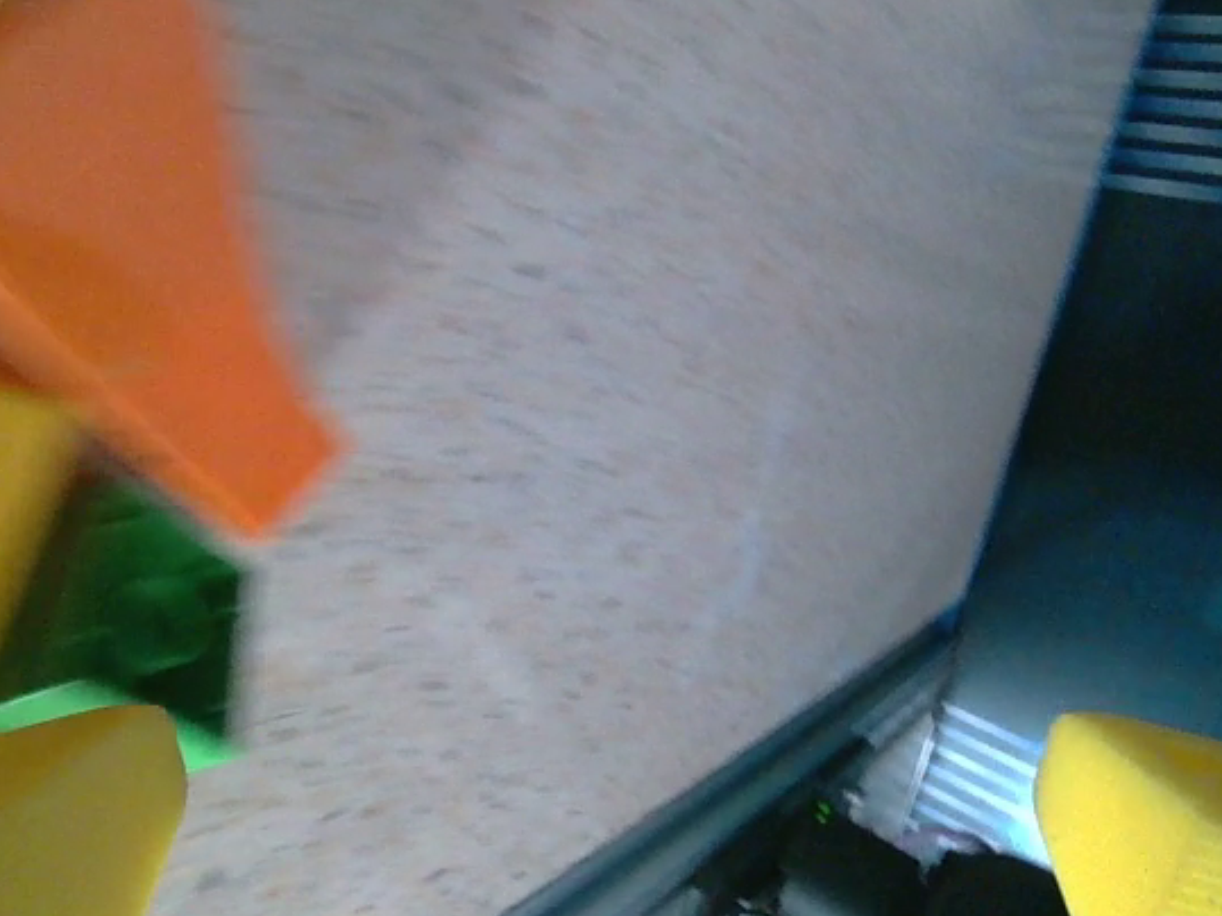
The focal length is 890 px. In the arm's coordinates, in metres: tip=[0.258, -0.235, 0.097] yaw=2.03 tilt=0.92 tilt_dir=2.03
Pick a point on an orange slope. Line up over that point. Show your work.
Orange slope: pixel (57, 196)
Spot straight below the gripper: (218, 519)
Gap right in the picture: about -0.017 m
Gap up in the picture: about 0.055 m
Picture right, in the arm's axes = (cos(yaw), sin(yaw)) = (cos(2.03), sin(2.03)) = (-0.443, 0.896)
Picture up, in the arm's axes = (-sin(yaw), cos(yaw)) = (-0.896, -0.443)
Move = gap right * picture right + gap up * picture up = -0.017 * (-0.443, 0.896) + 0.055 * (-0.896, -0.443) = (-0.042, -0.040) m
Goal = tip + move = (0.258, -0.235) + (-0.042, -0.040) = (0.216, -0.275) m
Distance to move = sqrt((-0.042)^2 + (-0.040)^2) = 0.058 m
Lined up before the move (within 0.02 m)? 0.058 >= 0.02, so no
